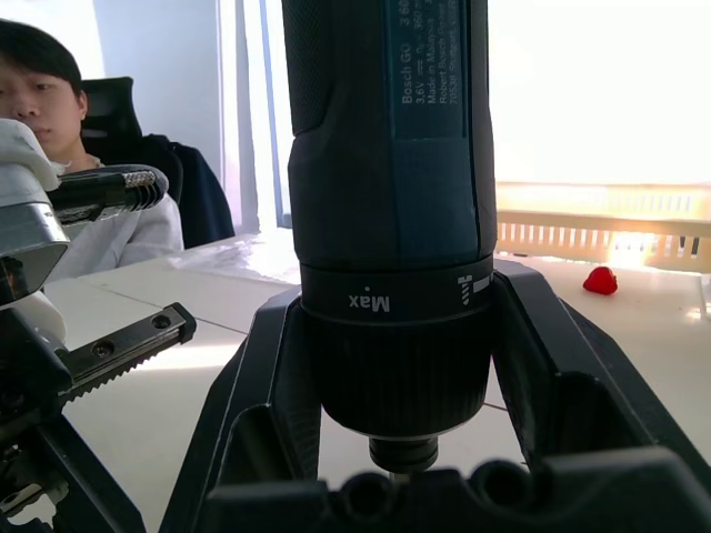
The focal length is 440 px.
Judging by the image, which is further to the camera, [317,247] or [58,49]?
[58,49]

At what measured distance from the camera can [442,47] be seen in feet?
0.211

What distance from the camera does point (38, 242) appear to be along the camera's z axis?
7.5 centimetres

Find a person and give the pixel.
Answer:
[66,167]

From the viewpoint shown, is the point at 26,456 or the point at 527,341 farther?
the point at 26,456

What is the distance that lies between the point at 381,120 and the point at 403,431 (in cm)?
5.5

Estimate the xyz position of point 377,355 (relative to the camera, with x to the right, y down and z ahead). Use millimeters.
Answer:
(3, 15, 74)

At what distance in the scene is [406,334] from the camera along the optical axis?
0.072 m

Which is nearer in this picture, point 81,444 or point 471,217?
point 471,217

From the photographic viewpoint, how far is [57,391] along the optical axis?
0.360ft

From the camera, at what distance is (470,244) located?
0.071 m

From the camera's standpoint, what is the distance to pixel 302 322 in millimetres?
83

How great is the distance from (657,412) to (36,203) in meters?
0.107

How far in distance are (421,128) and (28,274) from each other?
0.077 m

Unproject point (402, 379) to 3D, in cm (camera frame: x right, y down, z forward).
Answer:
(0.8, 2.0, 7.5)

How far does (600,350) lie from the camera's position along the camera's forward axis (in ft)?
0.206

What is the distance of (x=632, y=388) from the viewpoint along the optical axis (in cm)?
6.0

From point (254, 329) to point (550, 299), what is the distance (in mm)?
52
